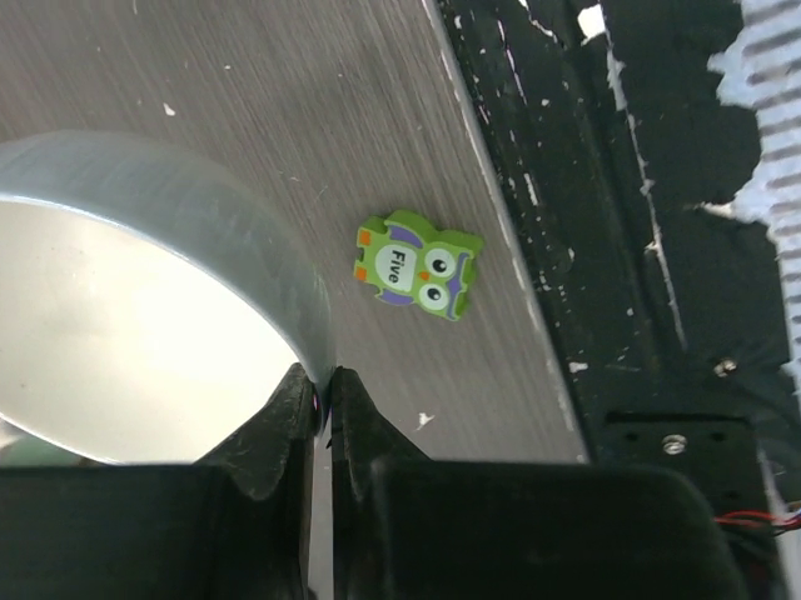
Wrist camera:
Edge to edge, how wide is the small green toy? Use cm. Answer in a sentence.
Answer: My estimate is 6.9 cm.
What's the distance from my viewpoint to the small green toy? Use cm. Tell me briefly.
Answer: Depth: 30.8 cm.
